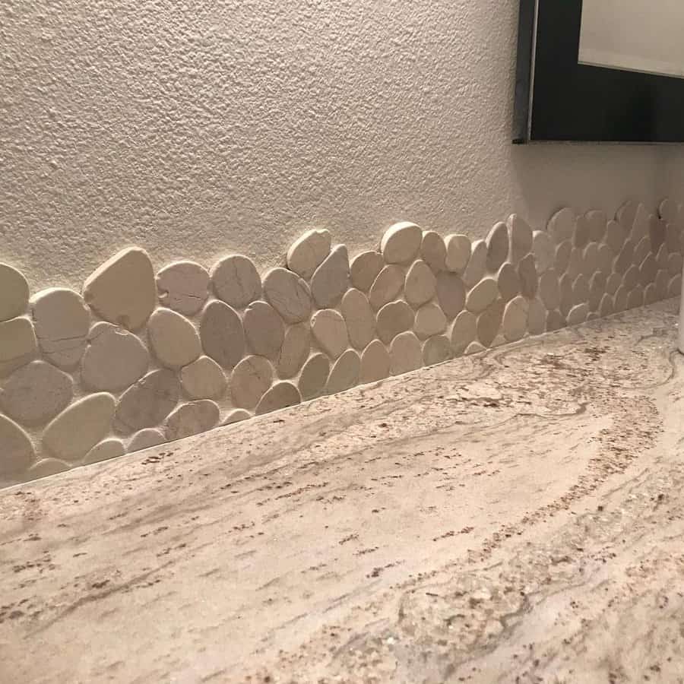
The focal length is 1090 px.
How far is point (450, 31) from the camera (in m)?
0.882
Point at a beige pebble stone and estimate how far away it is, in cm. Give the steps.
Location: (123, 289)
Opposite edges: (113, 322), (135, 247)
Apparent size = √((135 − 113)² + (322 − 247)²) = 78 px
Physical size ≈ 5.2 cm
Distance from the camera = focal length × physical size / apparent size = 1090 × 5.2 / 78 = 72.7 cm
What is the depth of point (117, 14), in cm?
69.3
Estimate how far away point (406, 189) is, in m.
0.882
